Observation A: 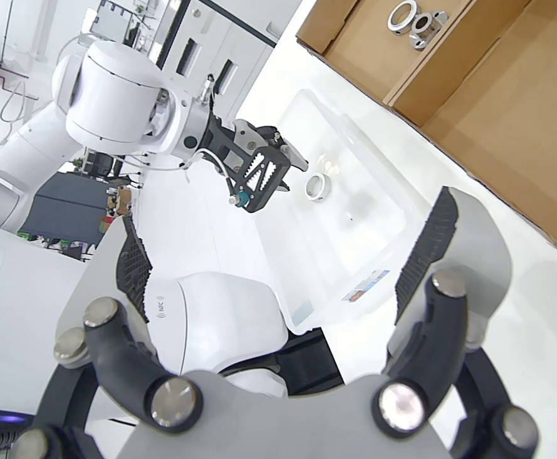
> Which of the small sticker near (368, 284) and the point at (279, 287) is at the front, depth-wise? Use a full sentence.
In the depth comparison of the small sticker near (368, 284) and the point at (279, 287), the closer one is the small sticker near (368, 284).
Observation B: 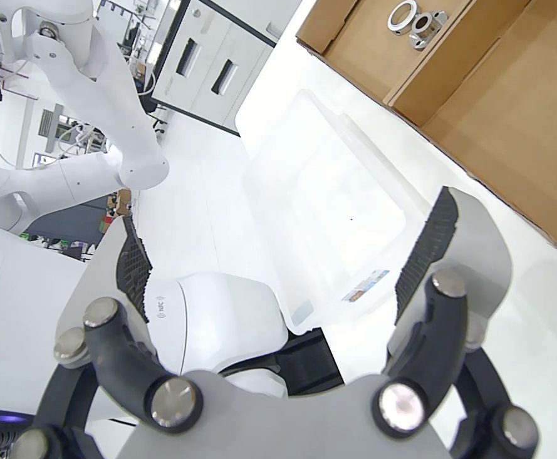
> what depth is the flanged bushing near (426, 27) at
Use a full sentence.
The estimated depth of the flanged bushing near (426, 27) from the camera is 0.360 m.
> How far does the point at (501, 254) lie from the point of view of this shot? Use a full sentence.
From the viewpoint of this photo, the point at (501, 254) is 0.075 m away.
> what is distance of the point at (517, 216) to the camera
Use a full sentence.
The camera is separated from the point at (517, 216) by 0.272 m.
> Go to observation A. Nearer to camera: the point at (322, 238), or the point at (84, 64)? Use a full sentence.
Comparing the point at (322, 238) with the point at (84, 64), the nearer to the camera is the point at (84, 64).
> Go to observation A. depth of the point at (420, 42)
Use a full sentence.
The distance between the lens and the point at (420, 42) is 0.385 m.
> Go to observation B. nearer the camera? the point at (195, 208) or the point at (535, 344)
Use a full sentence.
When the point at (195, 208) and the point at (535, 344) are compared by distance to the camera, the closer is the point at (535, 344).
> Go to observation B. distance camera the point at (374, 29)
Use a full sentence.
The distance between the camera and the point at (374, 29) comes out to 0.468 m.
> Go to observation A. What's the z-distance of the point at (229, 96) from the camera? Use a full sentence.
The image puts the point at (229, 96) at a depth of 1.047 m.
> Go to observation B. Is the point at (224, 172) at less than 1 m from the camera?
No
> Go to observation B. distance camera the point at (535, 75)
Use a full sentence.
The image puts the point at (535, 75) at a depth of 0.270 m.
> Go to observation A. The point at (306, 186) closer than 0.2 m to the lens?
No
